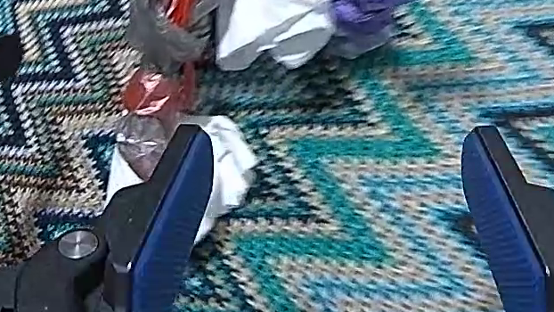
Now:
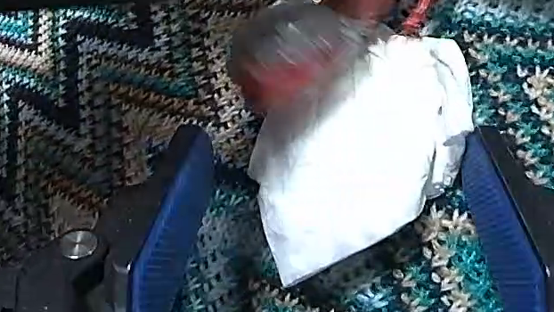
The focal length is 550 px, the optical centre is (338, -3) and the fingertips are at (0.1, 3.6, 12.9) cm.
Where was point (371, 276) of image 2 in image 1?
[189, 267]
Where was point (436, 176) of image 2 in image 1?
[227, 200]
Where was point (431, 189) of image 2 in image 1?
[221, 209]
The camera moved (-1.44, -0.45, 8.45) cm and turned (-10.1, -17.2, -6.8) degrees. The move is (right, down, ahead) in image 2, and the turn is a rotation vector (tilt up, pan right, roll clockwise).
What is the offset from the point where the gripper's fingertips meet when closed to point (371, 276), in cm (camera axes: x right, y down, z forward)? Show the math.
Same point in image 1: (189, 267)
Lens distortion: too large to triangulate
Estimated depth ≈ 11.6 cm
Right of the camera ≈ 0.8 cm
Down from the camera ≈ 6.5 cm
Offset = (right, down, depth) − fingertips = (0.8, 6.5, 11.6) − (0.1, 3.6, 12.9) = (0.7, 2.9, -1.3) cm
If I closed now, would that point be between the fingertips? no
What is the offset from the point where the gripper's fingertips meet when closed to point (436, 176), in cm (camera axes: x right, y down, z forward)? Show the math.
Same point in image 1: (227, 200)
Lens distortion: too large to triangulate
Estimated depth ≈ 11.7 cm
Right of the camera ≈ 2.2 cm
Down from the camera ≈ 4.0 cm
Offset = (right, down, depth) − fingertips = (2.2, 4.0, 11.7) − (0.1, 3.6, 12.9) = (2.1, 0.4, -1.2) cm
If I closed now, would that point be between the fingertips? maybe
